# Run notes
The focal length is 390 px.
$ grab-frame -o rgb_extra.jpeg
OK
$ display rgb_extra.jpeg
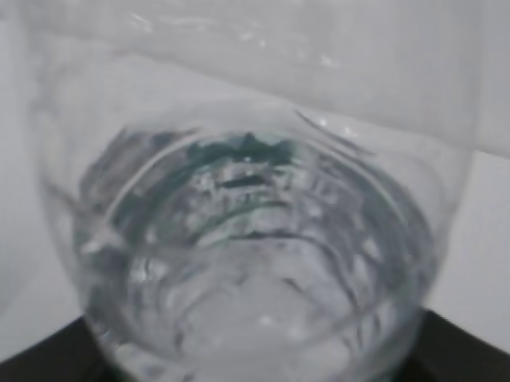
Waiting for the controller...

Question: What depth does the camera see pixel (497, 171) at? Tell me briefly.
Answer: 0.470m, roughly.

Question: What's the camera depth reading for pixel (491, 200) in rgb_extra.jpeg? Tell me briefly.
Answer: 0.422m, roughly.

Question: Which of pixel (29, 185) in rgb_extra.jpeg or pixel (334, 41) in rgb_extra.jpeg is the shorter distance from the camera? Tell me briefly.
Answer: Pixel (29, 185) in rgb_extra.jpeg is in front.

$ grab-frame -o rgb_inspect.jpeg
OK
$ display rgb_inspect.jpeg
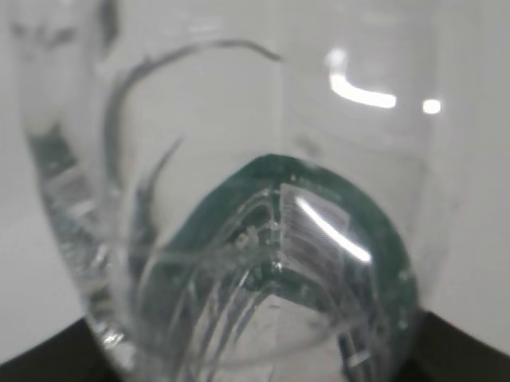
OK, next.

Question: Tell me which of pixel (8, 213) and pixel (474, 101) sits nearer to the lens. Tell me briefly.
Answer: Pixel (8, 213) sits closer.

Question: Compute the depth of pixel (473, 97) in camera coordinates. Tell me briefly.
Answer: About 0.319m.

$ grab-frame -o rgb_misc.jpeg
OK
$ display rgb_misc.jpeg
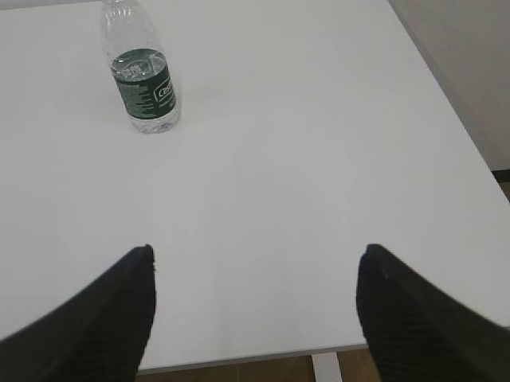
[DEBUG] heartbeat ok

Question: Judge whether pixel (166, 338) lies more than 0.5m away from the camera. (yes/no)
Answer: no

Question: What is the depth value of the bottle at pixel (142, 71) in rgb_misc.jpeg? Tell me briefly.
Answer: 0.401m.

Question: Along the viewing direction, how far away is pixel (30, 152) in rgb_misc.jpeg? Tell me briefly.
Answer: It's about 0.450m away.

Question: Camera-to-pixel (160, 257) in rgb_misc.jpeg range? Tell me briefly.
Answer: I'd estimate 0.365m.

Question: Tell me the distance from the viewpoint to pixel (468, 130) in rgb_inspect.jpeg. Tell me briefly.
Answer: About 0.312m from the camera.

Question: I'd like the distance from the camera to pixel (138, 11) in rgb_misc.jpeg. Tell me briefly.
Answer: 0.381m.

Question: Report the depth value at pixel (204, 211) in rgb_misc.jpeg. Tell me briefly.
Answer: 0.395m, roughly.

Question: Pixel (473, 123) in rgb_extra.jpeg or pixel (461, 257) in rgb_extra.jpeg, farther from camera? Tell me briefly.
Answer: Pixel (473, 123) in rgb_extra.jpeg is deeper.

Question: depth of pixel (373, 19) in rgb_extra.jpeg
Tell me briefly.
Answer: Estimated at 0.435m.

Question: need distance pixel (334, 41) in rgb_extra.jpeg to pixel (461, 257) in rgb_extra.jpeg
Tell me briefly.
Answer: Around 0.263m, point to point.

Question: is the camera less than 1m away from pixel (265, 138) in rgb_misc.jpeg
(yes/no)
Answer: yes

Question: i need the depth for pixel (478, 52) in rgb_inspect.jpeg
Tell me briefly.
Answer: I'd say 0.329m.

